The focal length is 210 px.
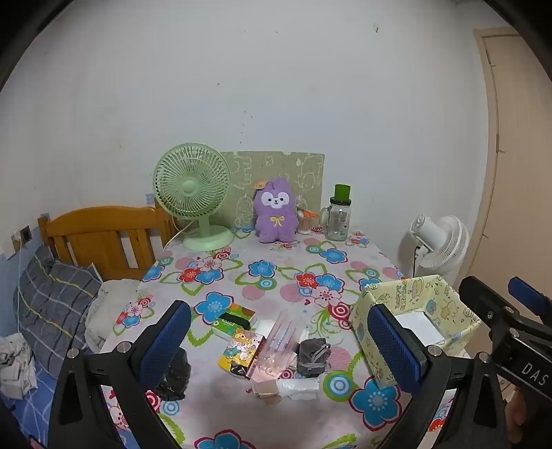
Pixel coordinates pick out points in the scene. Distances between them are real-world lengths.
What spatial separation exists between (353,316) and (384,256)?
344mm

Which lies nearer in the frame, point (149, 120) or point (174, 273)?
point (174, 273)

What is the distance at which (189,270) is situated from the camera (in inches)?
20.81

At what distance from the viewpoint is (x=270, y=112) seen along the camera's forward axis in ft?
2.092

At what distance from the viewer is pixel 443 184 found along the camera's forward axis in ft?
2.618

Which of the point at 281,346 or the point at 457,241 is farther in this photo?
the point at 457,241

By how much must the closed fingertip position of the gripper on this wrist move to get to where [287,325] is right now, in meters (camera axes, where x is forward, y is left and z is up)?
(0.190, -0.015, -0.100)

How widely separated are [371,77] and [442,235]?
0.701 meters

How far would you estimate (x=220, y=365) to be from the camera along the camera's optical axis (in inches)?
10.54

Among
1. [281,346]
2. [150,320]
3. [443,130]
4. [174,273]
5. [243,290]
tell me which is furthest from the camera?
[443,130]

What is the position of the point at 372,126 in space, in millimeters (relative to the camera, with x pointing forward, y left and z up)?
(677, -362, 445)

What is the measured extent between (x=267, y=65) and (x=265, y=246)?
25.13 inches

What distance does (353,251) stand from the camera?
0.639 meters

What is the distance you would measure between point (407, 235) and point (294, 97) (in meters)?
0.792

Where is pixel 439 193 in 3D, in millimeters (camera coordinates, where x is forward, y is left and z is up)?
(818, -801, 238)

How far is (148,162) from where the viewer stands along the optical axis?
25.70 inches

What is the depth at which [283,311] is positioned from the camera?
1.351 ft

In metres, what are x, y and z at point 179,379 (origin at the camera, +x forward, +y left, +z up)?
(0.236, 0.143, -0.199)

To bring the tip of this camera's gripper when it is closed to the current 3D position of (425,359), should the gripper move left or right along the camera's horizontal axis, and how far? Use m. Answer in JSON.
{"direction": "right", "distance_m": 0.056}

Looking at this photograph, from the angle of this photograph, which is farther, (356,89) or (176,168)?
(356,89)

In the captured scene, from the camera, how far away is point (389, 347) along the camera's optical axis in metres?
0.080

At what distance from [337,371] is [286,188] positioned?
590 mm

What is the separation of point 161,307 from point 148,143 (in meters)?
0.602

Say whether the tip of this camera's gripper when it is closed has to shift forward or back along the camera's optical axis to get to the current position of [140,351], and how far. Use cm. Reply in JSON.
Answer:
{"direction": "back", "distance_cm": 6.8}

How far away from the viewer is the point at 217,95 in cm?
58.6

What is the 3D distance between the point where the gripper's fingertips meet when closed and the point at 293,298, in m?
0.330

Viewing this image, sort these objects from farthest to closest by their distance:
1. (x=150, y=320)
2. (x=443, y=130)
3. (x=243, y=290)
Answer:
(x=443, y=130), (x=243, y=290), (x=150, y=320)
